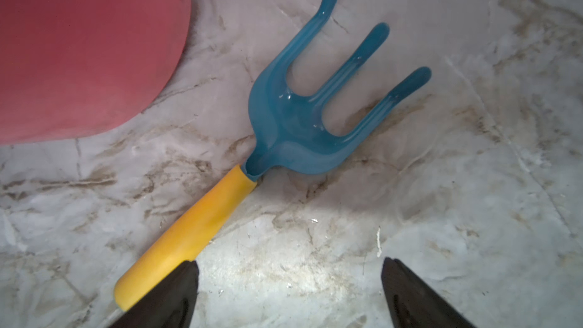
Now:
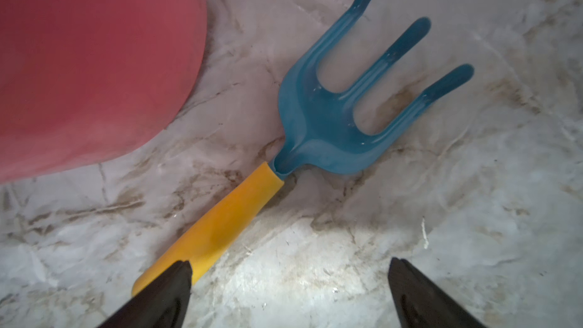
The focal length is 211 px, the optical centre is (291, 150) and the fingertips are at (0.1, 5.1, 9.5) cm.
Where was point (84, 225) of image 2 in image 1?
[56, 196]
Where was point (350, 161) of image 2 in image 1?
[317, 162]
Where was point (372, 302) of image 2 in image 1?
[323, 300]
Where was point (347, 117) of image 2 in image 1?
[316, 120]
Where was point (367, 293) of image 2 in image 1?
[319, 291]
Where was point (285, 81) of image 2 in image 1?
[258, 80]
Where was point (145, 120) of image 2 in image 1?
[122, 103]
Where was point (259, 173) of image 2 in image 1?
[233, 174]
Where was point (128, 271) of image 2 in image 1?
[94, 244]
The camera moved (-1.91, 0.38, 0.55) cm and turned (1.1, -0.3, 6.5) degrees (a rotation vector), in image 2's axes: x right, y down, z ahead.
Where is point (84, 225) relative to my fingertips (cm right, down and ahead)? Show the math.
In image 1: (56, 196)
Lens distortion: small
Without the rotation = (56, 196) rotated by (-1.1, 0.3, -6.5) degrees = (64, 226)
Shift in x = 64 − 84 = -20 px
Pixels from centre = 64 − 291 = -227 px
Depth = (focal length × move right − pixels from centre × move ahead) / shift = (211 × (-1.91) − (-227) × 0.55) / (-20) = (-403.01 − (-124.85)) / (-20) = -278.16 / (-20) = 13.9 cm
Right of the camera ≈ -13.7 cm
Down from the camera ≈ 4.6 cm
Offset = (right, down, depth) − fingertips = (-13.7, 4.6, 13.9) − (0.1, 5.1, 9.5) = (-13.8, -0.5, 4.4) cm
Would closing now pinch that exact spot? no
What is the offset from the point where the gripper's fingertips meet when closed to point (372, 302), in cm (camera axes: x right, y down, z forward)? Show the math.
In image 1: (323, 300)
Lens distortion: small
Without the rotation = (323, 300) rotated by (-1.1, 0.3, -6.5) degrees = (342, 302)
Shift in x = 342 − 372 = -30 px
Pixels from centre = 342 − 291 = 51 px
Depth = (focal length × move right − pixels from centre × move ahead) / shift = (211 × (-1.91) − 51 × 0.55) / (-30) = (-403.01 − 28.05) / (-30) = -431.06 / (-30) = 14.4 cm
Right of the camera ≈ 5.5 cm
Down from the camera ≈ 9.7 cm
Offset = (right, down, depth) − fingertips = (5.5, 9.7, 14.4) − (0.1, 5.1, 9.5) = (5.4, 4.6, 4.9) cm
Would closing now pinch that exact spot? no
